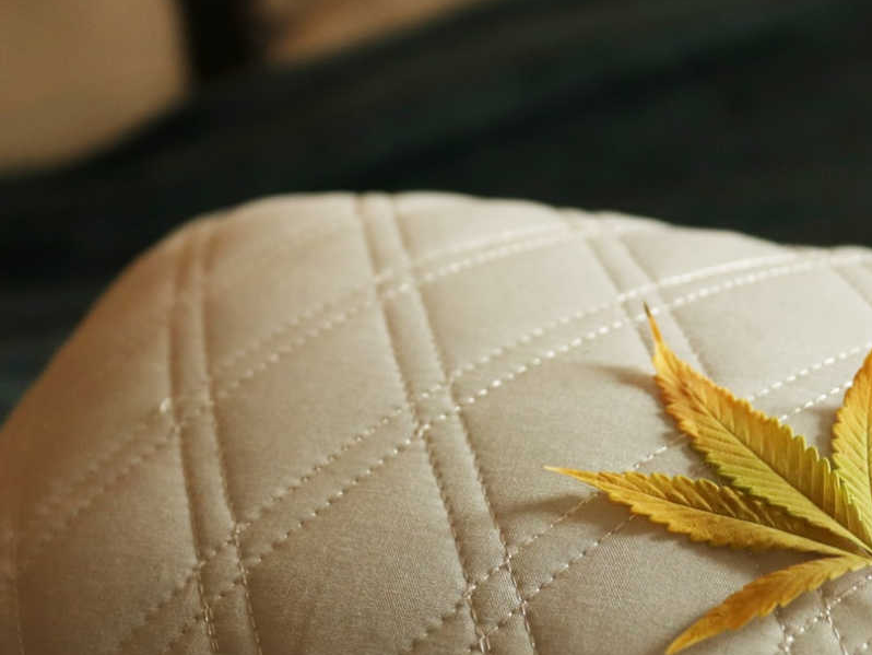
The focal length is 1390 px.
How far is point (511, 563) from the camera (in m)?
0.330
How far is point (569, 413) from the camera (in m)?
0.355
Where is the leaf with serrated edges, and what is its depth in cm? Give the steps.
Pixel: (711, 512)
Opposite edges: (552, 468), (851, 551)
Span in the image = sqrt((851 - 552)**2 + (551 - 468)**2) = 310 px
Real span ~ 7.2 cm
Distance = focal length * real span / span in the image = 1390 * 7.2 / 310 = 32.3 cm
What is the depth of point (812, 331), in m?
0.372
